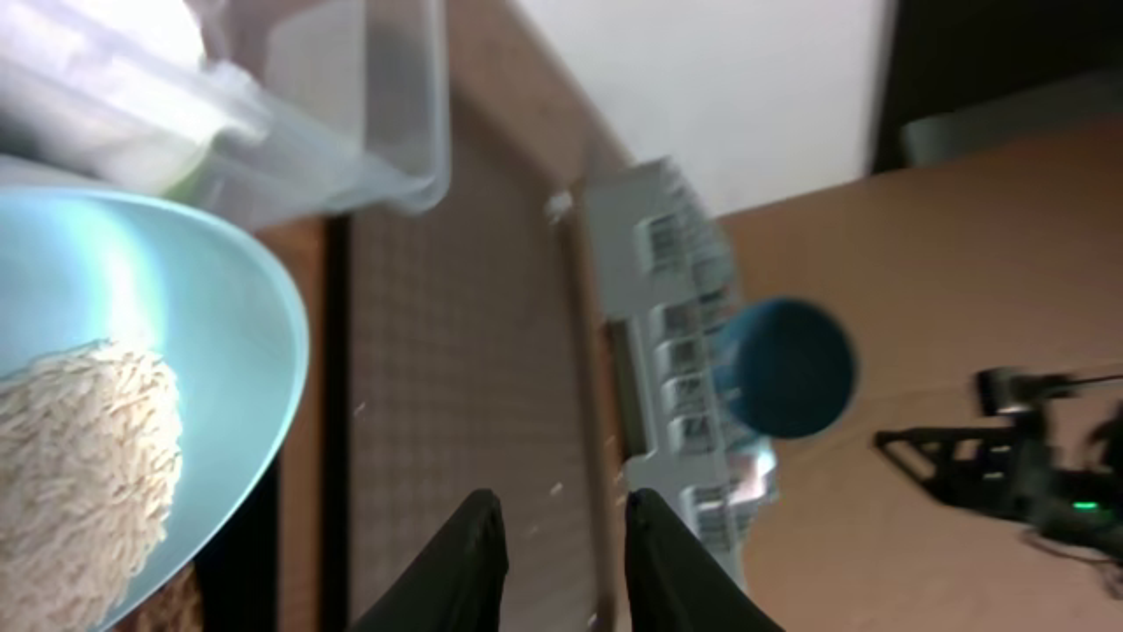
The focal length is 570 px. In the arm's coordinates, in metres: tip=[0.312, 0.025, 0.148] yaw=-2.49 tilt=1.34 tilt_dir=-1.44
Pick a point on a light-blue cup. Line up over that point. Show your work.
Light-blue cup: pixel (127, 265)
Going straight down, the gripper lands at: (72, 564)
Offset right in the picture ~ -0.020 m (measured in the arm's xy plane; from this camera angle, the point appears right of the landing spot)
Offset up in the picture ~ 0.081 m
Picture right, in the arm's axes = (cos(yaw), sin(yaw)) = (cos(-2.49), sin(-2.49)) = (-0.795, -0.606)
Picture up, in the arm's axes = (-sin(yaw), cos(yaw)) = (0.606, -0.795)
Move = offset right * picture right + offset up * picture up = -0.020 * (-0.795, -0.606) + 0.081 * (0.606, -0.795) = (0.065, -0.052) m
New position = tip + move = (0.312, 0.025) + (0.065, -0.052) = (0.377, -0.027) m
Length of the move = sqrt(0.065**2 + (-0.052)**2) = 0.083 m
Lined up to begin with (within 0.02 m)? 0.083 >= 0.02, so no
